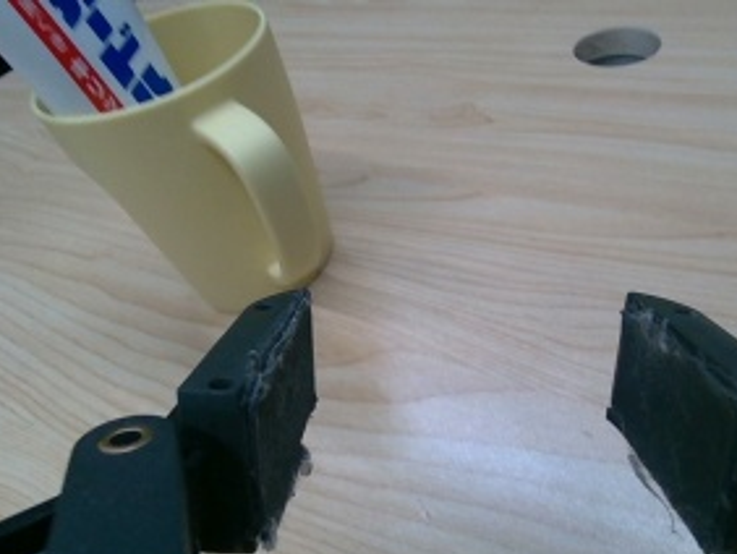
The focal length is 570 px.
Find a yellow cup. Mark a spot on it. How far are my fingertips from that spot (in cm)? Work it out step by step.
Where the fingertips would meet: at (464, 346), depth ≈ 11.2 cm
Yellow cup: at (199, 160), depth ≈ 18.5 cm
Ahead = object depth - fingertip depth = 18.5 - 11.2 = 7.3 cm
Right of the fingertips ≈ -8.1 cm
Down from the fingertips ≈ -5.6 cm
Total distance = √(ahead² + right² + down²) = √(7.3² + (-8.1)² + (-5.6)²) = 12.3 cm
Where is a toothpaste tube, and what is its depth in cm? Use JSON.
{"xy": [77, 45], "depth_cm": 17.2}
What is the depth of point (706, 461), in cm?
7.6
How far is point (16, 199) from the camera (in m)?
0.366
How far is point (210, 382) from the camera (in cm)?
7.1
